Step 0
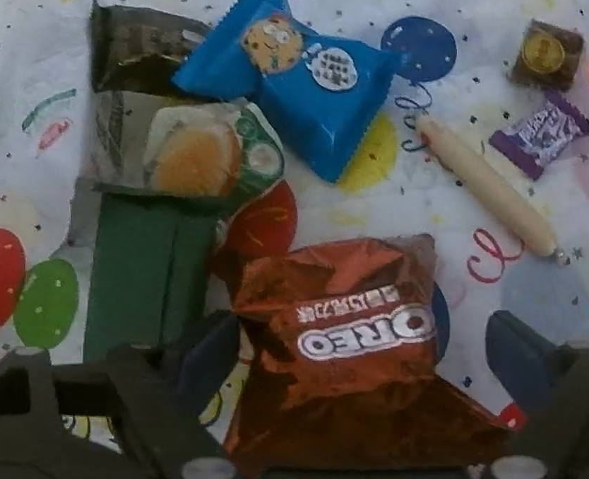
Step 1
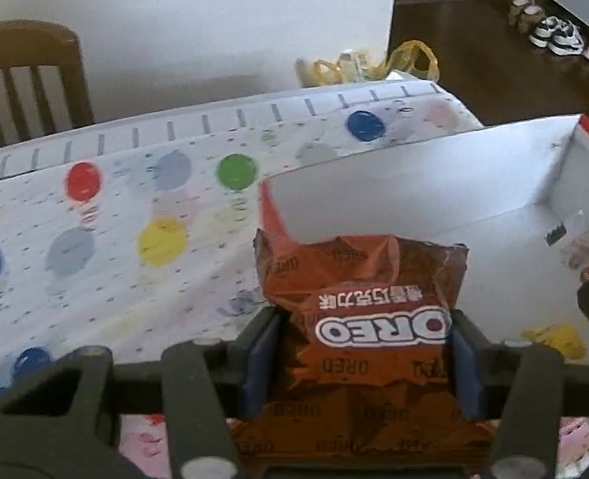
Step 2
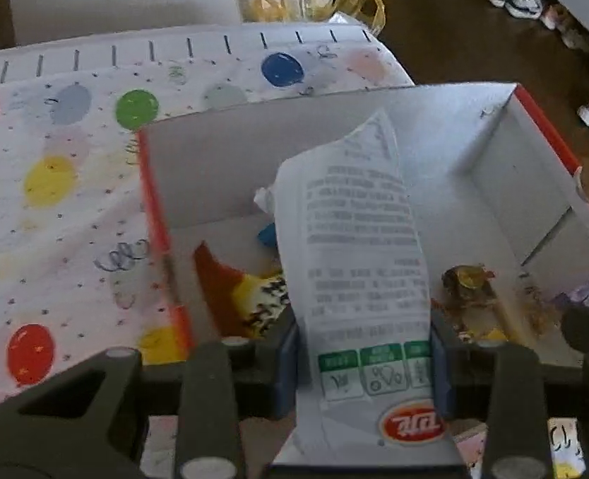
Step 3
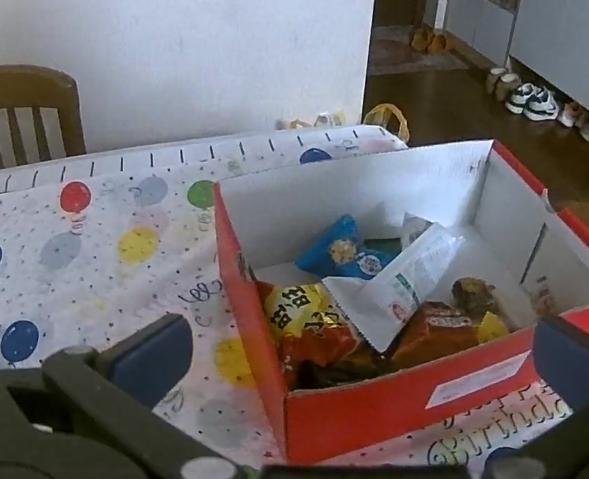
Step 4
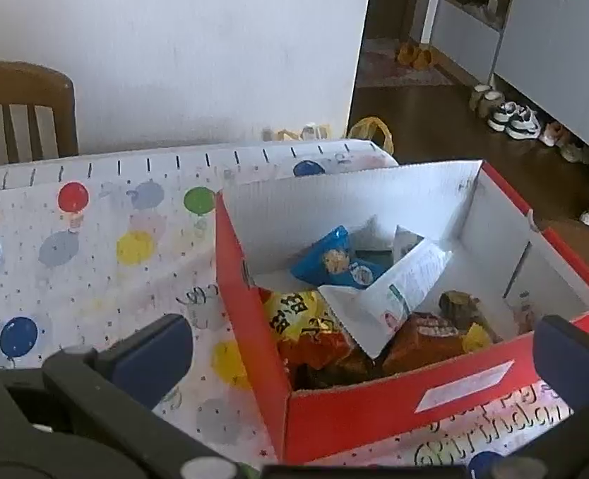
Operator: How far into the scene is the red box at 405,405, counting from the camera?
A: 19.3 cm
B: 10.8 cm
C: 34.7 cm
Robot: C
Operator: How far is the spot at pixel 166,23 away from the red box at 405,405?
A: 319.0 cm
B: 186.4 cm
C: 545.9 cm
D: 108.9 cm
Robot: D
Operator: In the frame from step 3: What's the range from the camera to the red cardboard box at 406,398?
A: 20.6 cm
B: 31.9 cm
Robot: B
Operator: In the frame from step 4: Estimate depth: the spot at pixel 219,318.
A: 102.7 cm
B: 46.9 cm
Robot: B
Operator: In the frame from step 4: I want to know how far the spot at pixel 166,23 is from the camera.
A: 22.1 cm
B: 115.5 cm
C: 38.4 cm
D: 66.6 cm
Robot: B
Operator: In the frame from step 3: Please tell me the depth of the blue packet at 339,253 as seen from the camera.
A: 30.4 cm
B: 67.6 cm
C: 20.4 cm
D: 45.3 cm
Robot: D
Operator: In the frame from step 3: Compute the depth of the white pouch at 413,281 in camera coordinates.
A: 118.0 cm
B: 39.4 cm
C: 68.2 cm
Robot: B
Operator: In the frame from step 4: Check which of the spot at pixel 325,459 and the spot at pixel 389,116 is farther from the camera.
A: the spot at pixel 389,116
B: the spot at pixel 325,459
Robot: A
